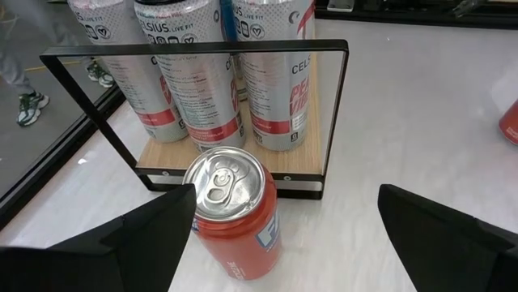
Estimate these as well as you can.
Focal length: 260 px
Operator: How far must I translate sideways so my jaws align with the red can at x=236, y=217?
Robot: 2.4 cm left
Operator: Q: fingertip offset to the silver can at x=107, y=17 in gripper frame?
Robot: 12.0 cm left, then 8.0 cm up, then 10.9 cm forward
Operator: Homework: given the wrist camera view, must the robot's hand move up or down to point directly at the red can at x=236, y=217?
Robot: down
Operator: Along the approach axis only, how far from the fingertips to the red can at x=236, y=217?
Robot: about 3.1 cm
